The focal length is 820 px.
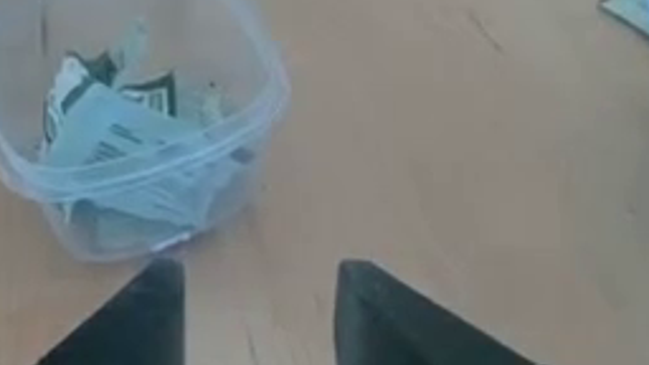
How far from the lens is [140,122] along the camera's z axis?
0.218 m

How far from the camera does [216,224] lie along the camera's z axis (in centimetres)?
25.9

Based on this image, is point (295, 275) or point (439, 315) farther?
point (295, 275)

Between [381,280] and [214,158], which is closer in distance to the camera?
[381,280]

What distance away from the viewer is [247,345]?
0.238 metres

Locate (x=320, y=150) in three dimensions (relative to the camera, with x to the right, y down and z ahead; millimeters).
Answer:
(-3, -11, 286)

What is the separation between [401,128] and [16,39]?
0.468 feet

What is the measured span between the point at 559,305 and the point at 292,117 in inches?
4.20

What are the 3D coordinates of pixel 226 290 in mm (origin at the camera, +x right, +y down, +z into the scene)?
(-31, 33, 249)

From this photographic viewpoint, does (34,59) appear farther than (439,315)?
Yes

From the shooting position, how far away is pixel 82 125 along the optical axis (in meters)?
0.218

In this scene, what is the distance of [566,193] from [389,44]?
0.087 m

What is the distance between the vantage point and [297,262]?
25.7 centimetres

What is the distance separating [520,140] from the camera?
293 mm

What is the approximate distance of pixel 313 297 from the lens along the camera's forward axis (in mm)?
250

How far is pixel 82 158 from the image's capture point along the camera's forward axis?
0.216 m

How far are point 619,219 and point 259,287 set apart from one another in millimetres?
116

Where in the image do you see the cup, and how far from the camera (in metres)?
(128, 97), 0.231 metres
